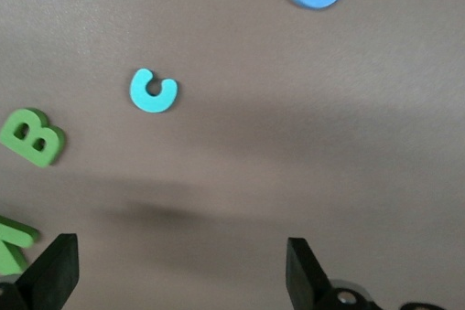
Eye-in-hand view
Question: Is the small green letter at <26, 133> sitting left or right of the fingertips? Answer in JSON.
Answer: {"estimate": "left"}

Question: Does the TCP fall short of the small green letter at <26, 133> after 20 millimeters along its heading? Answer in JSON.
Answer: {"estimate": true}

